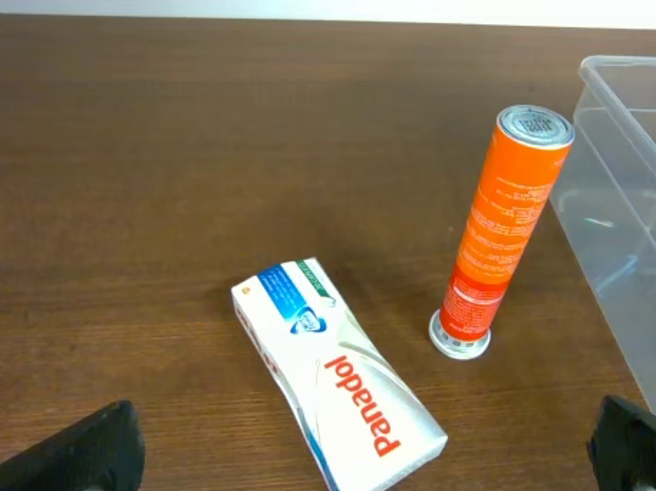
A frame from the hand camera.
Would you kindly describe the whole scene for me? A white Panadol box lies on a dark brown wood-grain surface, and an orange tube with a silver-coloured top stands to its right. Part of a clear plastic container is visible along the right edge. Two dark gripper tips reach in from the lower left and lower right corners.
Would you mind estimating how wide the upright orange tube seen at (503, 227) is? 0.026 metres
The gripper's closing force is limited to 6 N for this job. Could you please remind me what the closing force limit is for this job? The closing force limit is 6 N.
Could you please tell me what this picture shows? It shows a white Panadol box and an orange tube on a dark brown wooden surface, with part of a clear plastic container at the right and dark gripper tips at the lower edges.
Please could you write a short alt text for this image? A gripper's view of a Panadol box and an orange tube beside a clear container.
